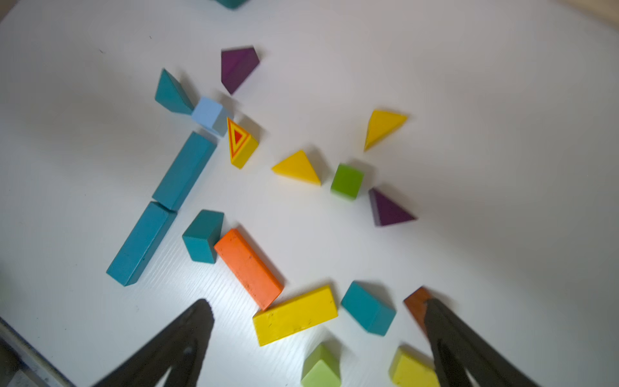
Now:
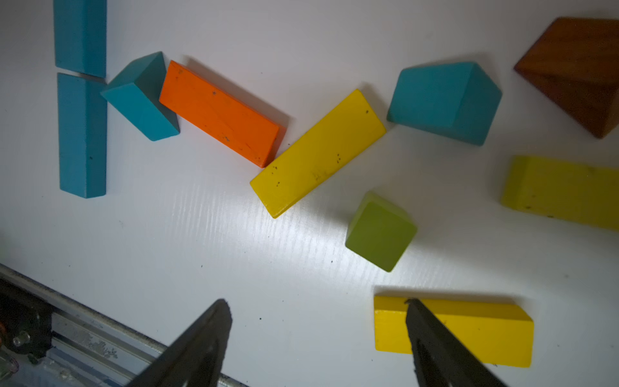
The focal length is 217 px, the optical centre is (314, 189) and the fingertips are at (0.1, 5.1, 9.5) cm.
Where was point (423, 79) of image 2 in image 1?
[360, 295]
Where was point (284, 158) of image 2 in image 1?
[279, 310]
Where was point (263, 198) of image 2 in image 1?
[257, 331]
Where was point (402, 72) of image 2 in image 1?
[352, 282]
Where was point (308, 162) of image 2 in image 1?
[292, 317]
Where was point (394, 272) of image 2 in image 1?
out of view
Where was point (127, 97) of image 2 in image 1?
[196, 241]
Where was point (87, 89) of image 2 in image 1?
[166, 219]
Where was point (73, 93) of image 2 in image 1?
[155, 217]
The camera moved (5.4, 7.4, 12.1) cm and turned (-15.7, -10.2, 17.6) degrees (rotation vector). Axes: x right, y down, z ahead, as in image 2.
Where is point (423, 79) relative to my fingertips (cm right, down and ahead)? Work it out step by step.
Same point in image 1: (360, 295)
Lens distortion: small, but non-square pixels can throw off triangulation
Depth by eye: about 12.0 cm
Right of the camera: about 6.0 cm
Down from the camera: about -5.7 cm
Offset = (right, down, depth) - fingertips = (6.0, -5.7, 12.0) - (0.1, 5.1, 9.5) = (5.9, -10.8, 2.5) cm
Between the fingers? no
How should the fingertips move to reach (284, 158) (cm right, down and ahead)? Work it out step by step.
Same point in image 1: (279, 310)
Lens distortion: small, but non-square pixels can throw off triangulation
Depth by eye: about 14.2 cm
Right of the camera = (x - centre x) * depth / focal length = (284 - 314) * 14.2 / 217 = -2.0 cm
Down from the camera = (y - centre y) * depth / focal length = (158 - 189) * 14.2 / 217 = -2.0 cm
Offset = (right, down, depth) - fingertips = (-2.0, -2.0, 14.2) - (0.1, 5.1, 9.5) = (-2.1, -7.1, 4.7) cm
Between the fingers? no
